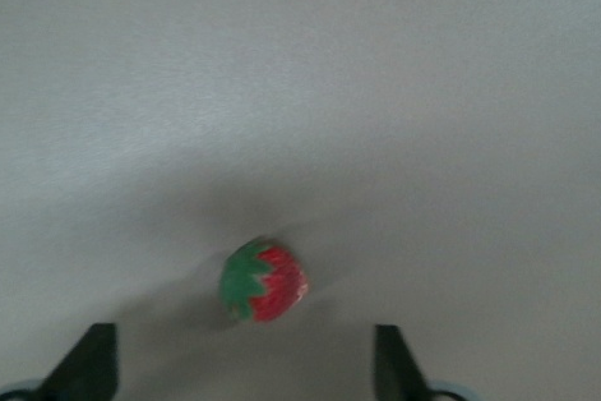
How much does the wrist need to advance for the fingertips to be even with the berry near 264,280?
26 mm
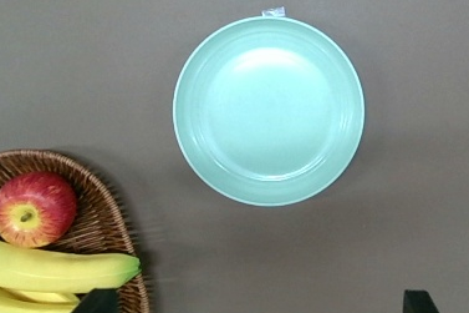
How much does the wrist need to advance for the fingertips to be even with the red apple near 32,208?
294 mm
